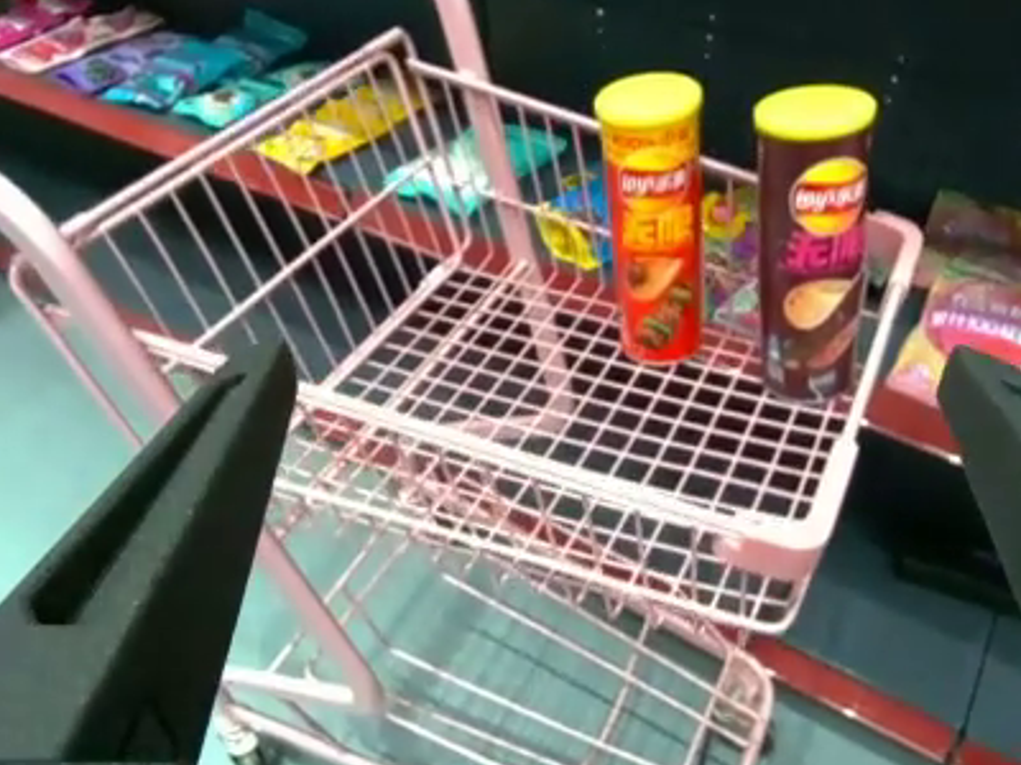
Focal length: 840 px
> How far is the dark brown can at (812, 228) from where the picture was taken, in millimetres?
Around 509mm
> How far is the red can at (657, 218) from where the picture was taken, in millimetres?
Around 570mm
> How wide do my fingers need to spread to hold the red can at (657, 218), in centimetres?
Around 6.2cm
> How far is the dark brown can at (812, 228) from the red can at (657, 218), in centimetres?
Around 10.9cm
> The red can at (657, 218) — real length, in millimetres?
Around 210mm
